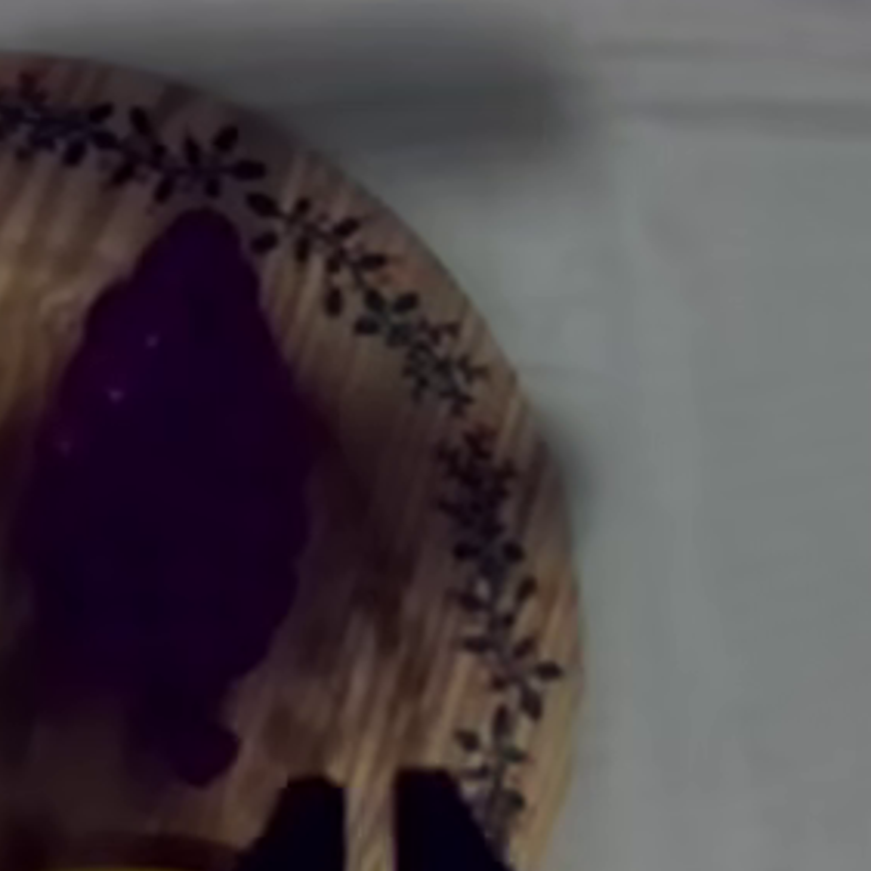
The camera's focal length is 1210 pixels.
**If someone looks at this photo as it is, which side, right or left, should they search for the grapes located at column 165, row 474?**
Left

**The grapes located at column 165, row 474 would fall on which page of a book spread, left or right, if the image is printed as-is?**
Left

